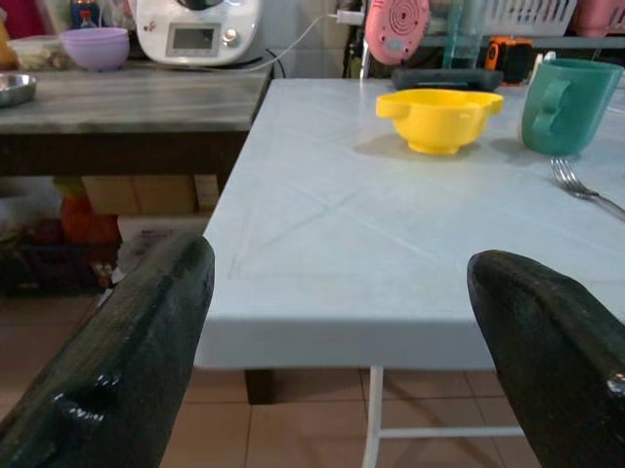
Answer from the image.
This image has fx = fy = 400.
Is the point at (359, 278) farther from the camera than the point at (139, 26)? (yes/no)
No
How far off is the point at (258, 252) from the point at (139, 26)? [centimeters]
88.2 centimeters
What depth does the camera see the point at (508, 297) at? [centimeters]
8.3 centimeters
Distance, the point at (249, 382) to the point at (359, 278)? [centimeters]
78.5 centimeters
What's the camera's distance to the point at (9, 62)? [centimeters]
91.3 centimeters
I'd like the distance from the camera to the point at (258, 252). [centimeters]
26.8 centimeters
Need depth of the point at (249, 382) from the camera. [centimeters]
93.3 centimeters
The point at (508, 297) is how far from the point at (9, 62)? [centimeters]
118.9 centimeters
